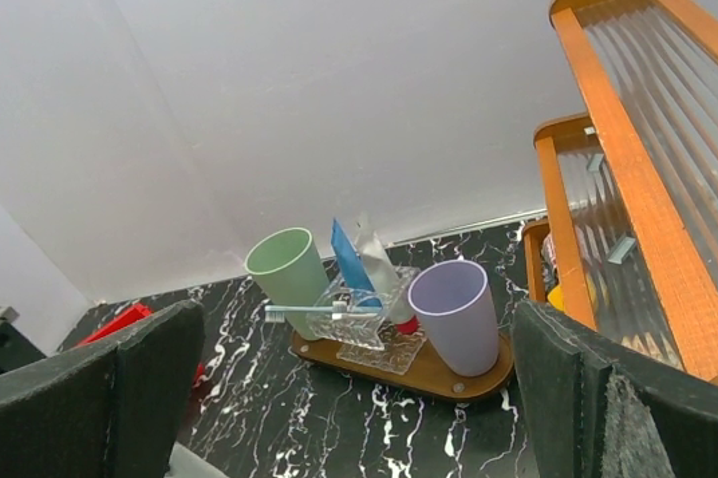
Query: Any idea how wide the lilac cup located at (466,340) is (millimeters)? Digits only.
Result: 71
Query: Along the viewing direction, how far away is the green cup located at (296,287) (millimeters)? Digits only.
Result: 612
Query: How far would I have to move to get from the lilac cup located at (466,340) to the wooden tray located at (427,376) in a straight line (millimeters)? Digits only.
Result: 87
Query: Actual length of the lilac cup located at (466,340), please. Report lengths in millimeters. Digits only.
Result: 115
